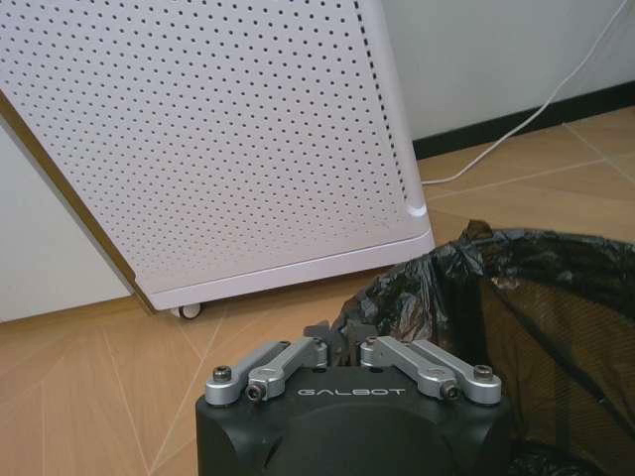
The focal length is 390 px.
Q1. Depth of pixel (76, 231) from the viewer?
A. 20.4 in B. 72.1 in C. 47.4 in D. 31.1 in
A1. D

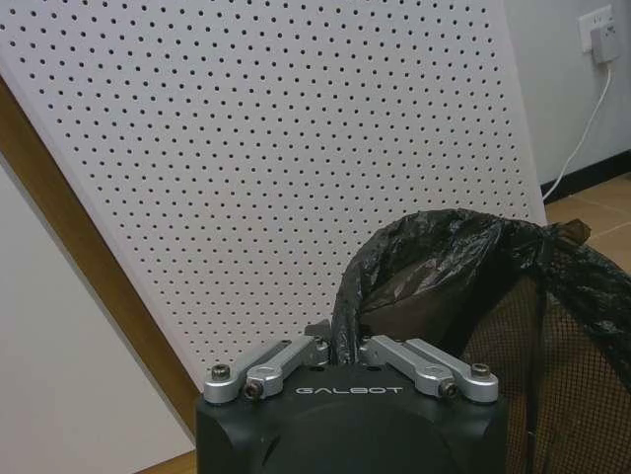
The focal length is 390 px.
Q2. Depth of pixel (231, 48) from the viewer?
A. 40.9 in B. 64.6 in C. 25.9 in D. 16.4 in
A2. D

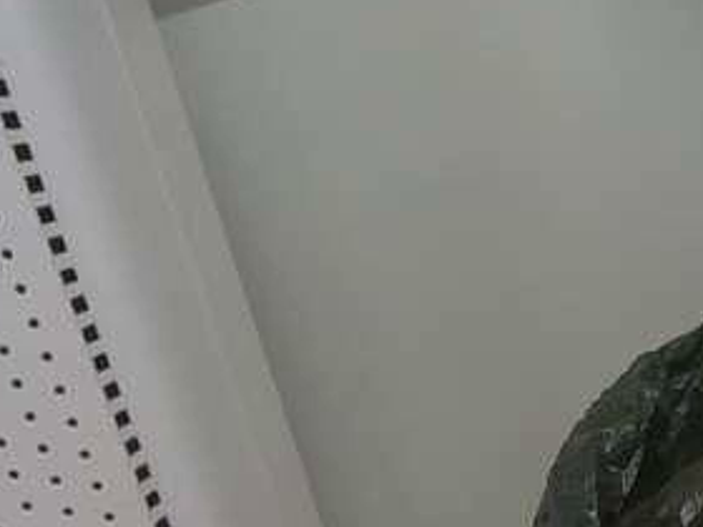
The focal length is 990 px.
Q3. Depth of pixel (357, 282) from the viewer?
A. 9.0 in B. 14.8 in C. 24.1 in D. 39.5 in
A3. D

